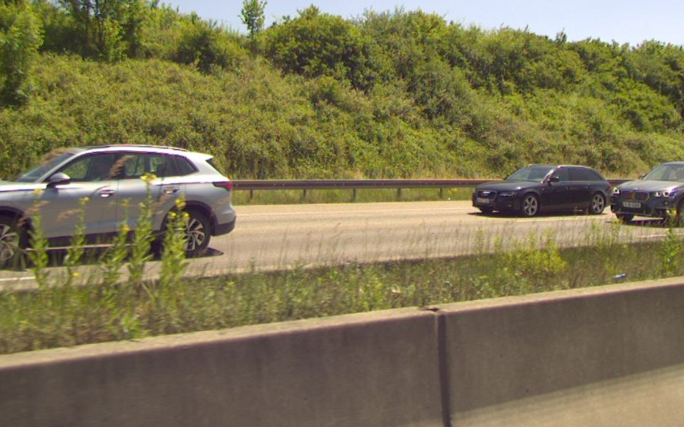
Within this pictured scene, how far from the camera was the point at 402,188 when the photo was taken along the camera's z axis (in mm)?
26310

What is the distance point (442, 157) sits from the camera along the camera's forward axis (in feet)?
105

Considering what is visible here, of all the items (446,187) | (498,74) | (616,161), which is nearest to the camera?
(446,187)

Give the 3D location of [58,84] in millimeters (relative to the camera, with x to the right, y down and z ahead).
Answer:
(-10571, -4605, 25434)

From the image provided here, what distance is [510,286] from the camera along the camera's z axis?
3.66 meters

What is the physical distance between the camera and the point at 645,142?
1586 inches

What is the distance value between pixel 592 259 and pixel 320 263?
2.13 meters

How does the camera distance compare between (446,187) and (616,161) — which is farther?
(616,161)

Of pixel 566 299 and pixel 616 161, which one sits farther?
pixel 616 161

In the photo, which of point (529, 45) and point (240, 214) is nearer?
point (240, 214)

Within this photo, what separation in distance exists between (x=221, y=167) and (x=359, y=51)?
25.5m

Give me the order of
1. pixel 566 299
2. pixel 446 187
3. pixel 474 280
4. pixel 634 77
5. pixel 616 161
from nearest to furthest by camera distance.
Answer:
1. pixel 566 299
2. pixel 474 280
3. pixel 446 187
4. pixel 616 161
5. pixel 634 77

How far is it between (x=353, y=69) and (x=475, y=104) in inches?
249

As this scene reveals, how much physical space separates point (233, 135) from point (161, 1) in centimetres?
1722

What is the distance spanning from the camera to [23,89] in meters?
23.1

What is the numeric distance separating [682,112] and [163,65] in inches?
1421

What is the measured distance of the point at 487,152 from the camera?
110ft

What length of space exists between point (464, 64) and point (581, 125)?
7119 millimetres

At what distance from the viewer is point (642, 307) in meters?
3.96

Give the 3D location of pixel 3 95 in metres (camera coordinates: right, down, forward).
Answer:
(-11.53, -3.83, 23.14)

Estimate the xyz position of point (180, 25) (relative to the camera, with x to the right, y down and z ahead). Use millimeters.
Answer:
(-8472, -9494, 35932)

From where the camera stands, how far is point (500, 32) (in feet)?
139

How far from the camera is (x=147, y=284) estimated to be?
11.7 ft
